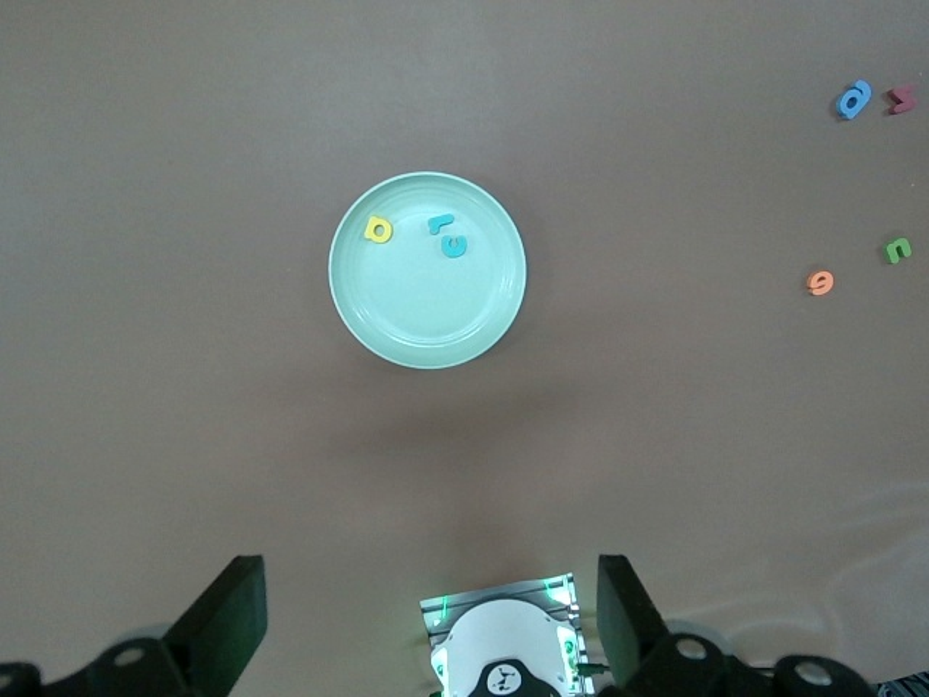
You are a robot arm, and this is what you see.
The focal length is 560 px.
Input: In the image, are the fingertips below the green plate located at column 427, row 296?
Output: yes
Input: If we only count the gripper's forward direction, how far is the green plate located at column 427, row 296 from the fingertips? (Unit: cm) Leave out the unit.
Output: 43.7
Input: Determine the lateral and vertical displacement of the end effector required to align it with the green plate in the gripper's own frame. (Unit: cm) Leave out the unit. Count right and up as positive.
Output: (-3.4, +8.5)
